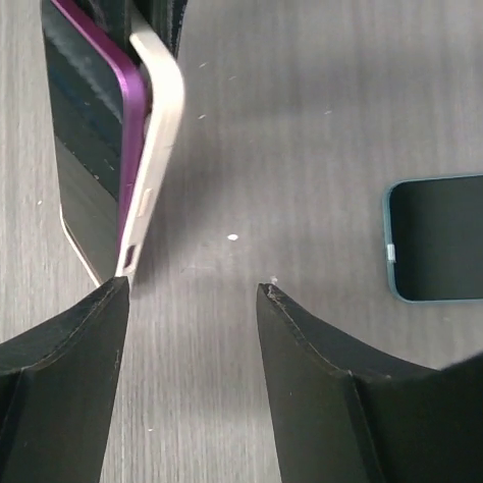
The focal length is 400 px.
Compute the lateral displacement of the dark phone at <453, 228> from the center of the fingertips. Right by 14.7cm
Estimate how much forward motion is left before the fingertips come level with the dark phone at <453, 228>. 6.9cm
